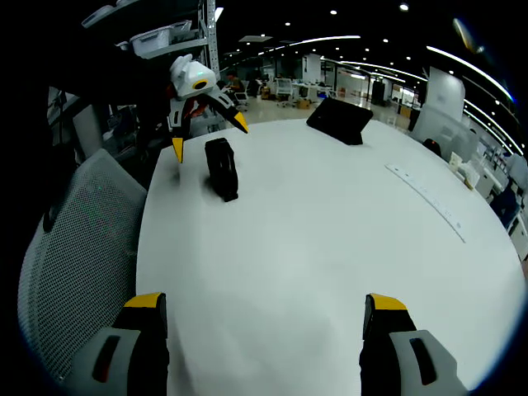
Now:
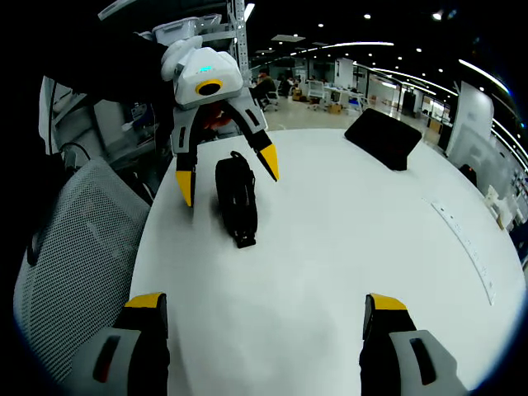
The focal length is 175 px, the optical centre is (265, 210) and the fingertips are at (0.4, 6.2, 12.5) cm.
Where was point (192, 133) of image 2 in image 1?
[182, 115]
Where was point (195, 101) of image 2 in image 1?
[189, 93]
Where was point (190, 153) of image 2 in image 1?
[182, 127]
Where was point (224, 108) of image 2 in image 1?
[202, 99]
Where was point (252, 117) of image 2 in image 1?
[223, 100]
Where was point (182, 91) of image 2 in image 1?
[184, 87]
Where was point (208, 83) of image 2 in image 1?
[201, 81]
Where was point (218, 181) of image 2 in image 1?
[207, 152]
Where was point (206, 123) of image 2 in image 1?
[186, 114]
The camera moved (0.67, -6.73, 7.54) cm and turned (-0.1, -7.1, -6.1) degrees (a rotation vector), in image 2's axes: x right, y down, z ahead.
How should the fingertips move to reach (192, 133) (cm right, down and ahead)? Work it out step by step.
Same point in image 1: (182, 115)
Lens distortion: too large to triangulate
Estimated depth ≈ 19.7 cm
Right of the camera ≈ -9.4 cm
Down from the camera ≈ -10.0 cm
From the fingertips = (right, down, depth) - fingertips = (-9.4, -10.0, 19.7) - (0.4, 6.2, 12.5) = (-9.8, -16.2, 7.2) cm
Would closing now pinch that exact spot? no
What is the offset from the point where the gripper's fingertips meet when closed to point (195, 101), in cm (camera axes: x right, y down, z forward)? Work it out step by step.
Same point in image 1: (189, 93)
Lens distortion: too large to triangulate
Estimated depth ≈ 16.1 cm
Right of the camera ≈ -8.1 cm
Down from the camera ≈ -12.6 cm
From the fingertips = (right, down, depth) - fingertips = (-8.1, -12.6, 16.1) - (0.4, 6.2, 12.5) = (-8.5, -18.8, 3.6) cm
Would closing now pinch that exact spot? no
